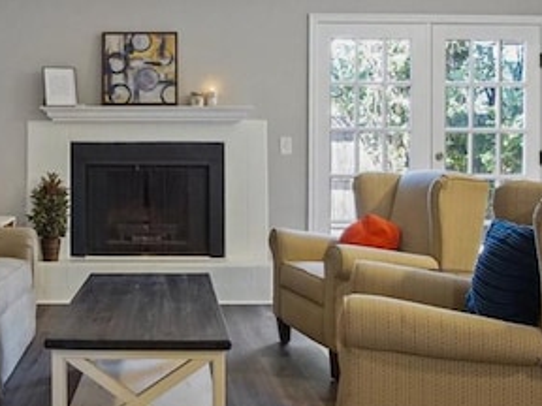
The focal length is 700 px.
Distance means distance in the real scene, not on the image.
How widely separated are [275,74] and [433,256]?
7.59 ft

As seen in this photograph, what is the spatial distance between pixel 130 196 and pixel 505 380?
11.7 ft

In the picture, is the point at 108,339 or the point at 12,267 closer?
the point at 108,339

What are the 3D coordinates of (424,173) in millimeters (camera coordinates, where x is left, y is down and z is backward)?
(-808, -158, -3999)

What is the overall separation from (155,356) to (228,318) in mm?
2486

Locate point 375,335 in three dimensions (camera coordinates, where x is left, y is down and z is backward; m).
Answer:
(-0.30, 0.40, -2.19)

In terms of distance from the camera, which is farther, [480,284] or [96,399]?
[96,399]

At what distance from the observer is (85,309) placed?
270 cm

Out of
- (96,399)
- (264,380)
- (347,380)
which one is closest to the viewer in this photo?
(347,380)

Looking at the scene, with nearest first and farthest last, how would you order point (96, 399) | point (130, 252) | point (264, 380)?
point (96, 399), point (264, 380), point (130, 252)

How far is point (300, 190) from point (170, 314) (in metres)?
2.96

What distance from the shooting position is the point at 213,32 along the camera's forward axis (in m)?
5.34

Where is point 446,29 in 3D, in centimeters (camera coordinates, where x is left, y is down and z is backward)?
(-131, -133, -569)

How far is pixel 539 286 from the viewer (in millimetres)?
2292

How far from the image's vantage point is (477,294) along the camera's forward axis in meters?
2.43

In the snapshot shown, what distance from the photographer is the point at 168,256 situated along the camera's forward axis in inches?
207

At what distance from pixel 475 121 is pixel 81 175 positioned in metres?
3.07

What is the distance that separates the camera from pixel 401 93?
5704mm

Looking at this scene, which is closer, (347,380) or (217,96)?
(347,380)

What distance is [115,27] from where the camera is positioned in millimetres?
5206

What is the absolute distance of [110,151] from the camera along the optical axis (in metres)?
5.15

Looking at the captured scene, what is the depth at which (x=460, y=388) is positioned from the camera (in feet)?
7.30

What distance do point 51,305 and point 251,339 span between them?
5.19 feet
